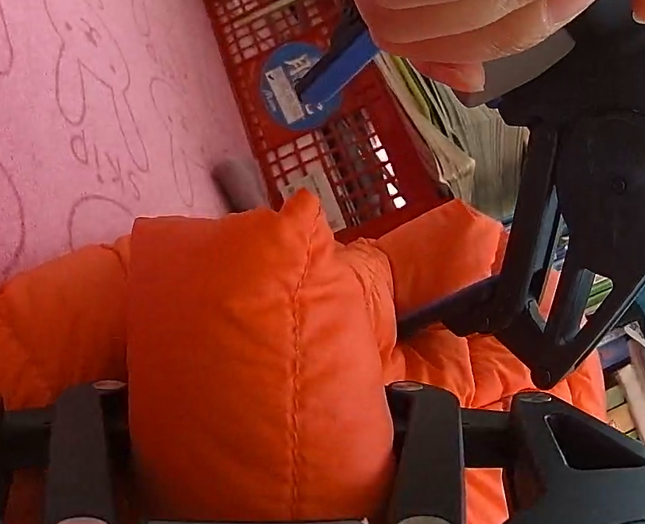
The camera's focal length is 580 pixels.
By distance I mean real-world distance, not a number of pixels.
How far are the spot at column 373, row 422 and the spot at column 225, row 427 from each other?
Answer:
2.2 cm or so.
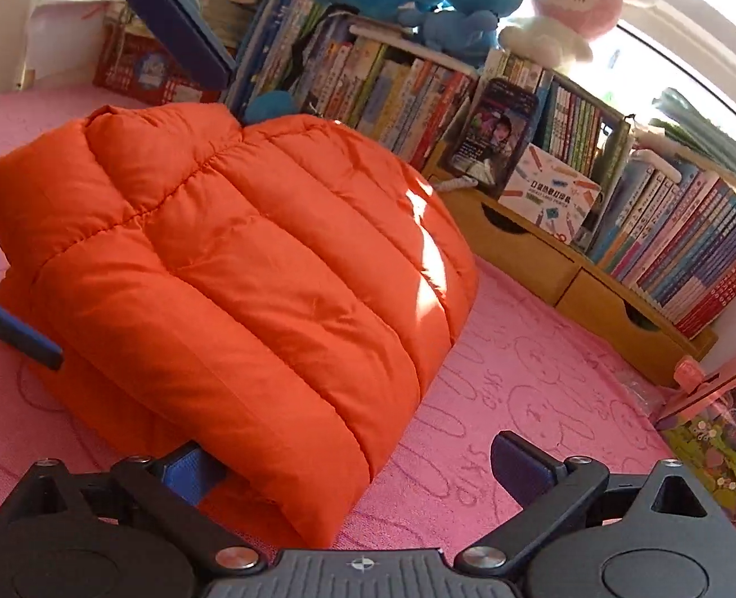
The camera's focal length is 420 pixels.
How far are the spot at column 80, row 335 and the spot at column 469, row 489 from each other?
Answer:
22.0 cm or so.
